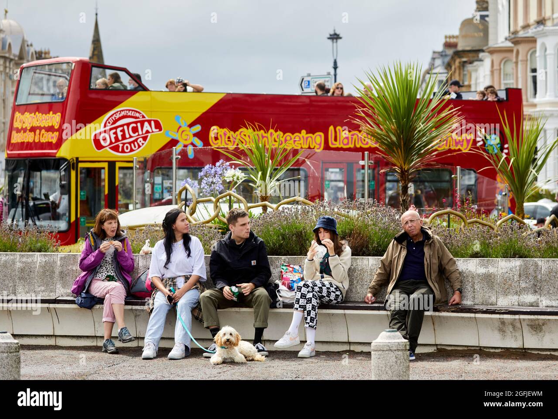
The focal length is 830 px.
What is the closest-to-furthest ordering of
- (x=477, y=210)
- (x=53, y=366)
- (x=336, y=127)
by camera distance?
(x=53, y=366) < (x=477, y=210) < (x=336, y=127)

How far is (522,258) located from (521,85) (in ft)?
98.2

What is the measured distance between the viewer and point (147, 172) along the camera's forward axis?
14.7 metres

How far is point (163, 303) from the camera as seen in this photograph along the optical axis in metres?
8.11

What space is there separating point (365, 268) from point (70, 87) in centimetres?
966

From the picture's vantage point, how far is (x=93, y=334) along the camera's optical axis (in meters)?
8.65

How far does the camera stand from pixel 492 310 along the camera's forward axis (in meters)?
7.77

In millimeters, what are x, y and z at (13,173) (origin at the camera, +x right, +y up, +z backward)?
(-5493, 747, -17085)

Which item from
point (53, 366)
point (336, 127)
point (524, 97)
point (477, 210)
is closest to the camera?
point (53, 366)

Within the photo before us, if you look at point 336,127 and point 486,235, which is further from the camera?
point 336,127

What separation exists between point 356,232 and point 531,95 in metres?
29.5

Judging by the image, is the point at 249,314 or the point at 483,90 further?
the point at 483,90

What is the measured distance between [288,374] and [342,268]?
153cm

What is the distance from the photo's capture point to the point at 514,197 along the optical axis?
36.0 feet

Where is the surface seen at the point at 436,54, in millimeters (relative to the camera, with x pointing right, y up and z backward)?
(14216, 13960, -74294)

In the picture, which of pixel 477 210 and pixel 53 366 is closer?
pixel 53 366

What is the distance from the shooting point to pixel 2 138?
57119 mm

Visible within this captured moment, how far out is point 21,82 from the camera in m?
16.9

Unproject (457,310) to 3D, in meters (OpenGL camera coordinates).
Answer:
(1.68, -0.95, -7.78)

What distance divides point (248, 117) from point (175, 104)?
1.48 m

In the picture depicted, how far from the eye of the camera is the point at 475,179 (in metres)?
15.1

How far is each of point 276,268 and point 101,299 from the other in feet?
6.03
